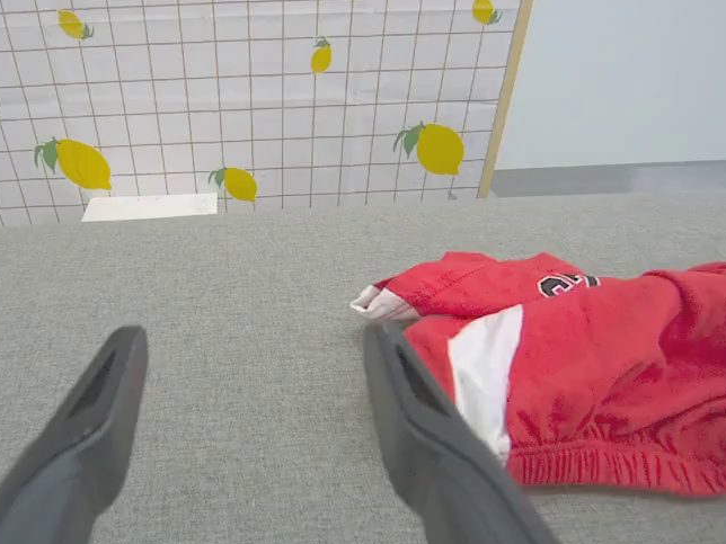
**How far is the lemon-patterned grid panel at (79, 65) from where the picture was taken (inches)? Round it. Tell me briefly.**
From the lens, the lemon-patterned grid panel at (79, 65) is about 30 inches away.

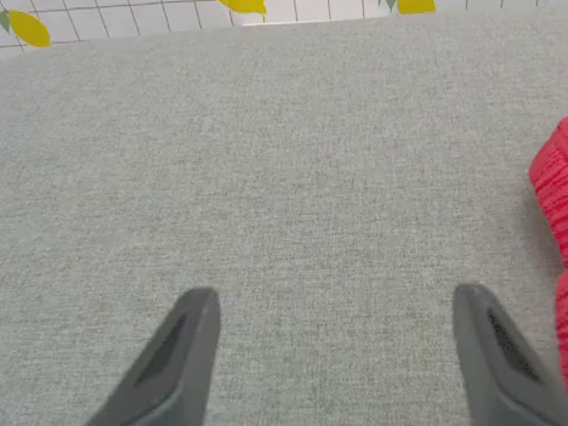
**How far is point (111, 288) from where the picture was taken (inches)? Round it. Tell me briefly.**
From the lens, point (111, 288) is about 9 inches away.

